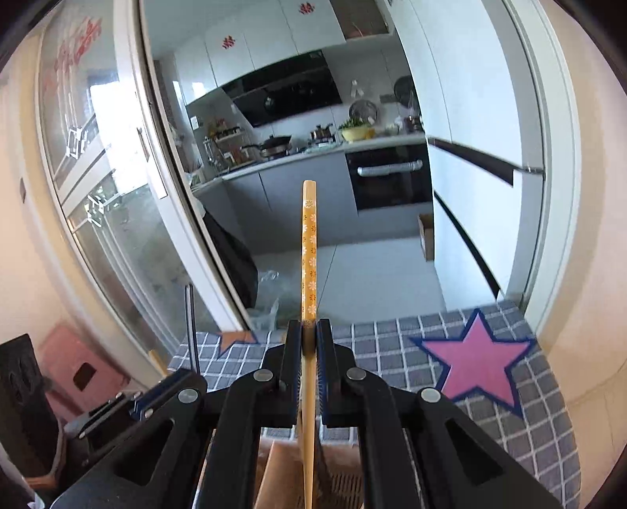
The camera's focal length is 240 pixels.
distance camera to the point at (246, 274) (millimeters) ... 895
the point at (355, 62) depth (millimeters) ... 1584
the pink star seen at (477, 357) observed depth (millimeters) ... 300
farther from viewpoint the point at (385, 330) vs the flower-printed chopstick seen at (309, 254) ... point at (385, 330)
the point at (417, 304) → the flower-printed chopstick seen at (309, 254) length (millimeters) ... 1228
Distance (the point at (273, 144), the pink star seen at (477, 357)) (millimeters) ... 1981
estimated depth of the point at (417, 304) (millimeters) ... 1194
